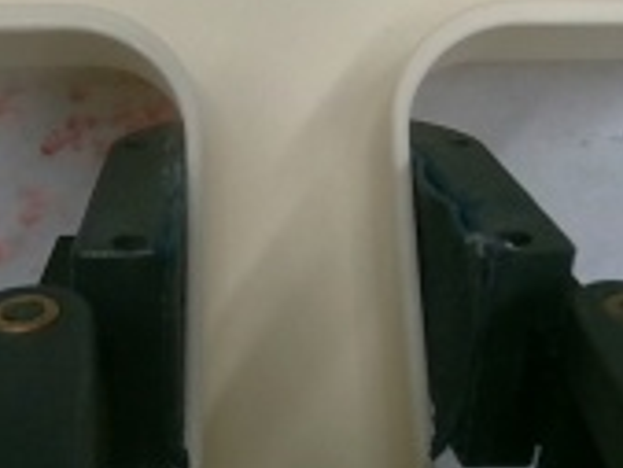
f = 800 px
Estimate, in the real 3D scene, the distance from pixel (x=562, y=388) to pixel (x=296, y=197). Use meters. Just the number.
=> 0.041
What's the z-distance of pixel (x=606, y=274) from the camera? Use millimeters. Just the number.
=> 123
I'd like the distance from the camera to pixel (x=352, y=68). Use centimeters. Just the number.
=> 10.5
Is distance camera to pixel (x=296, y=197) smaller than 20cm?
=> Yep.
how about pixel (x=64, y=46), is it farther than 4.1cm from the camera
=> Yep.
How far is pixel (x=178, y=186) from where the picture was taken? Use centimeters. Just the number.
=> 8.7
